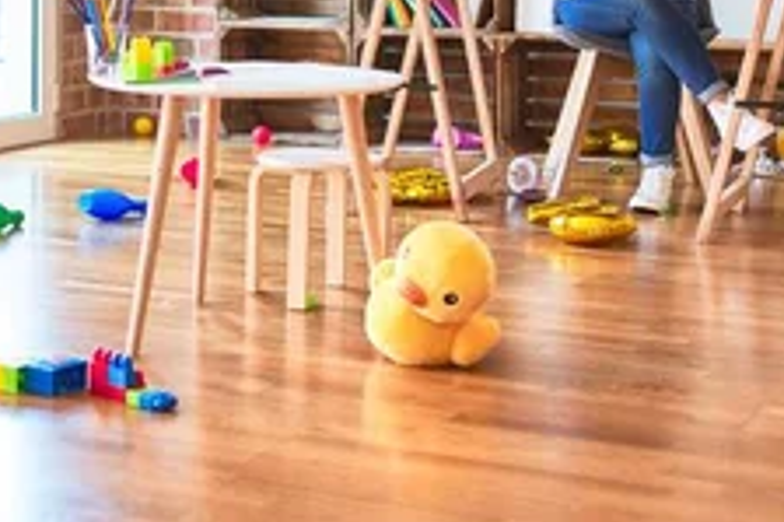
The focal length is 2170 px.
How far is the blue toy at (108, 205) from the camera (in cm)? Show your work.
Edges: (78, 205), (146, 205)
Physical size: about 16.9 cm
Apparent size = 146 - 78 = 68 px
Depth = focal length * physical size / apparent size = 2170 * 16.9 / 68 = 539.3 cm
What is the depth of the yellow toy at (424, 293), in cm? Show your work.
Edges: (433, 220), (433, 367)
Physical size: about 25.2 cm
Apparent size = 367 - 220 = 147 px
Depth = focal length * physical size / apparent size = 2170 * 25.2 / 147 = 372.0 cm
